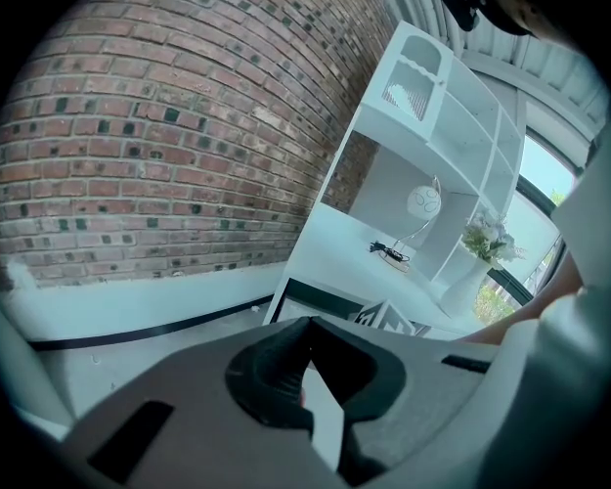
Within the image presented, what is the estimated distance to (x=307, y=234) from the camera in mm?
473

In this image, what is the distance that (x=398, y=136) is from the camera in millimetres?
488

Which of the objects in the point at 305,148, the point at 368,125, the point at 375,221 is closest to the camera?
the point at 368,125

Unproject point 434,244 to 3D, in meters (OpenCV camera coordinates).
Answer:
(0.744, -0.004, 0.692)

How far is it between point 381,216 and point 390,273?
2.951 ft

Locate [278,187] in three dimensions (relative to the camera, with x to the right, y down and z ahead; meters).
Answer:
(-0.134, -0.281, 0.693)

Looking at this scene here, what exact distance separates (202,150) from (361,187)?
1233 mm

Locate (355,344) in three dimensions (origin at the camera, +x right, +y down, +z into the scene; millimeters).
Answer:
(23, 48, 60)

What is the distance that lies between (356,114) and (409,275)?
677 mm

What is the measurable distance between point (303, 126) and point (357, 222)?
0.561 meters

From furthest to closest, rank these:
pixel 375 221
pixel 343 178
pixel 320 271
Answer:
1. pixel 375 221
2. pixel 343 178
3. pixel 320 271

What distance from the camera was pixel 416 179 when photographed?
995 millimetres

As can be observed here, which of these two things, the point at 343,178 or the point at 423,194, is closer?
the point at 423,194

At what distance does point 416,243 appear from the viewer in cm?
80.9

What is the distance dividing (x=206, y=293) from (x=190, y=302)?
101 mm

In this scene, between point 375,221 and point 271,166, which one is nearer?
point 271,166

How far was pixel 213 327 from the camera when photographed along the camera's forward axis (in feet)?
2.446

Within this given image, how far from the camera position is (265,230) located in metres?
0.793

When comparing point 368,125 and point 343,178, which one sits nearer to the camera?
point 368,125

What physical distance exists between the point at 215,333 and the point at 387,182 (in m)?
1.696

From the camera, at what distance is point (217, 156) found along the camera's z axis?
0.438m

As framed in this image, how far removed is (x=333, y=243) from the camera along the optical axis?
504mm

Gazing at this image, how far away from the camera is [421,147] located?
0.458 m
